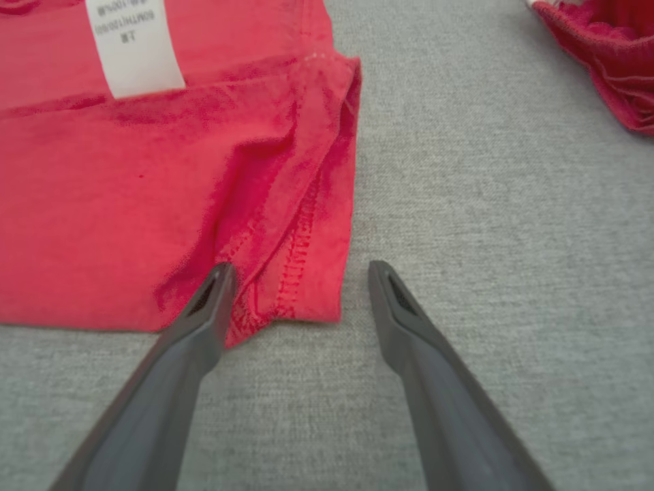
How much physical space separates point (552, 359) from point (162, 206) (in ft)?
0.401

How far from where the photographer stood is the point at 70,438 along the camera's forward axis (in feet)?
0.263

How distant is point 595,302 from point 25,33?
0.311m

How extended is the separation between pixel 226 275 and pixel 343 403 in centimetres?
4.7

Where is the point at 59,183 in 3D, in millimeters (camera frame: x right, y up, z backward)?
(-92, 22, -105)

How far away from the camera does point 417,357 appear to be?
0.076 meters

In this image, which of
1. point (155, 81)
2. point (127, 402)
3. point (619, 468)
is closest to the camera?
point (127, 402)

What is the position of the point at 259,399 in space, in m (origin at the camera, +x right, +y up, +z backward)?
(-0.018, -0.041, -0.088)

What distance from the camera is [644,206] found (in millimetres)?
128

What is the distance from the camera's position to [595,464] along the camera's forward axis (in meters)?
0.087

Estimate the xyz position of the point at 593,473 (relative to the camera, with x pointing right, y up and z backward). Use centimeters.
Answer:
(6.5, -5.6, -8.6)

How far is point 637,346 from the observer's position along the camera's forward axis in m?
0.103

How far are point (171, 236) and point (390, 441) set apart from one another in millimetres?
82

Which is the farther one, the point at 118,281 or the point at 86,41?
the point at 86,41

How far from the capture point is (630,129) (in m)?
0.148

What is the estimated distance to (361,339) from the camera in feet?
0.320

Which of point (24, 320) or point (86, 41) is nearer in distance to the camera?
point (24, 320)

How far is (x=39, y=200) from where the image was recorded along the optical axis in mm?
102

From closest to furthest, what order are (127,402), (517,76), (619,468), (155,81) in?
1. (127,402)
2. (619,468)
3. (155,81)
4. (517,76)

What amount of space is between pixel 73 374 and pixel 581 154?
0.192m

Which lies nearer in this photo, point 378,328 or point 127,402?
point 127,402

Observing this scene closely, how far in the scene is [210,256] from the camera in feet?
0.330

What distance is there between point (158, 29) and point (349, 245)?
0.297 ft
